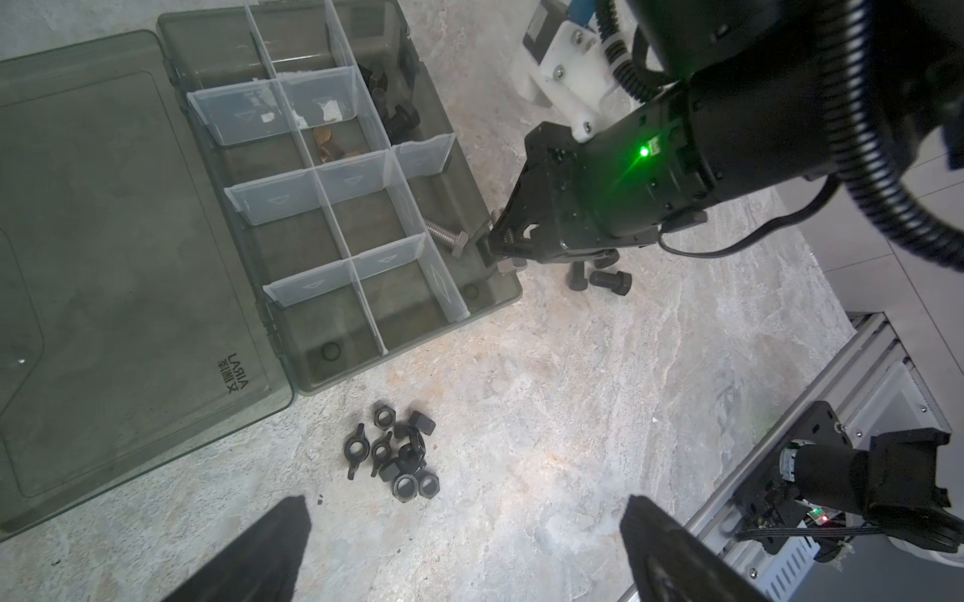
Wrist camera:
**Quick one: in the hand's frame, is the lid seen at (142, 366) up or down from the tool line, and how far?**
5.5 centimeters down

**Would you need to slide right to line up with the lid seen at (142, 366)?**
No

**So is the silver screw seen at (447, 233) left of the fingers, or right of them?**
Left

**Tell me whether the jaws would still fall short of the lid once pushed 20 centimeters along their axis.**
No

